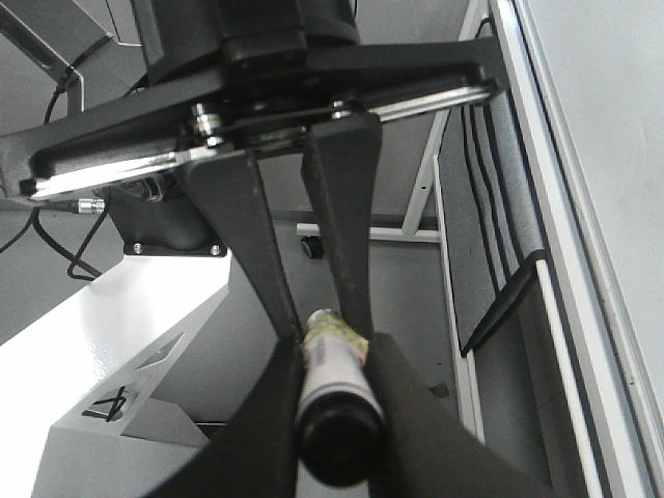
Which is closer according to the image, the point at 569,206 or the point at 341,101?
the point at 341,101

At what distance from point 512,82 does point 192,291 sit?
0.43m

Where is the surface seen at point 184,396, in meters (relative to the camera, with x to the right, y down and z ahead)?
(-0.329, 0.343, 1.107)

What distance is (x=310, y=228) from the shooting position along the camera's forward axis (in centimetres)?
132.0

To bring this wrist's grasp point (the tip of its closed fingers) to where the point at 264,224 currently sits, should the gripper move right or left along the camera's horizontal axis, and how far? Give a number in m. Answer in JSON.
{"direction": "left", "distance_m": 0.021}

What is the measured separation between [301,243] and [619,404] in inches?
40.47

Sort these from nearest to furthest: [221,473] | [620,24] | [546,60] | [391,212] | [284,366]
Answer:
1. [221,473]
2. [284,366]
3. [620,24]
4. [546,60]
5. [391,212]

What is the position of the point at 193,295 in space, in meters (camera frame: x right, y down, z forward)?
(-0.131, 0.052, 0.466)

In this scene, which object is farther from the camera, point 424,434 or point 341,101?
point 341,101

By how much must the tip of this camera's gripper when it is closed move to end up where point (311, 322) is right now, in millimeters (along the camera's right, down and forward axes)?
(-8, -7, 33)

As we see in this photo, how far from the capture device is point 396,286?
1299mm

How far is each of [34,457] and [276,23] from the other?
47.6cm

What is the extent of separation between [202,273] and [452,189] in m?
0.50

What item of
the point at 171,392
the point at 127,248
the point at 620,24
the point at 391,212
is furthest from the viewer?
the point at 391,212

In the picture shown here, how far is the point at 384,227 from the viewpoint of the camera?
1.31 metres

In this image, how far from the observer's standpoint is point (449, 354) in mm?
1204

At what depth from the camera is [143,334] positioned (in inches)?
18.34

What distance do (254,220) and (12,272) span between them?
4.532ft

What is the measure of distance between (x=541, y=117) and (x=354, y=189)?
463mm

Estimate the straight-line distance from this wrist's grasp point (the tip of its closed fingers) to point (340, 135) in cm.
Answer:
6.7

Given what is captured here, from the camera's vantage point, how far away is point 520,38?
61.6 cm

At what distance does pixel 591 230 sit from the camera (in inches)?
15.96

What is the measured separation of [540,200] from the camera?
19.76 inches

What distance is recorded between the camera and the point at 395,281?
130.7 cm

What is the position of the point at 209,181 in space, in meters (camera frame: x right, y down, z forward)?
(-0.035, -0.016, 0.140)

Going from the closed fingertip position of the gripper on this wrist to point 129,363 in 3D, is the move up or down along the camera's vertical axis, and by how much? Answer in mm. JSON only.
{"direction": "down", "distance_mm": 84}
